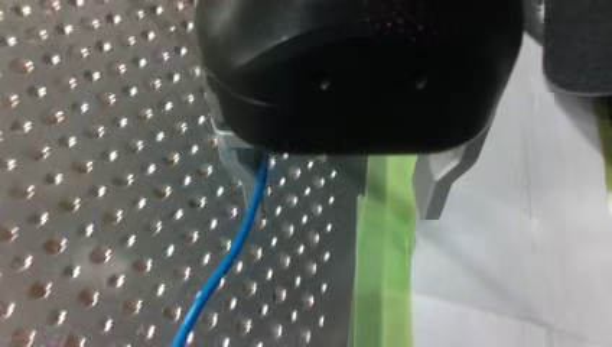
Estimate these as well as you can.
At what distance from the camera does the surface at (471, 236) appear? Give it in m. Just the number. 0.382
What's the distance from my viewpoint to the surface at (315, 276)? Give it in m. Just the number. 0.277
Tell me how far into the scene the surface at (540, 22) sits, measured from the camera. Give it in m. Just the number. 0.620
What's the range from the camera to the perforated table at pixel (87, 180)? Give it in m. Just the number. 0.219
distance from camera to the surface at (540, 166)? Give it in m. Just the number. 0.495
How far is the surface at (303, 281) from where the picture was taken? Give it in m. Just the number. 0.272
Who's farther from the camera here, the surface at (67, 86) or the surface at (368, 323)? surface at (368, 323)
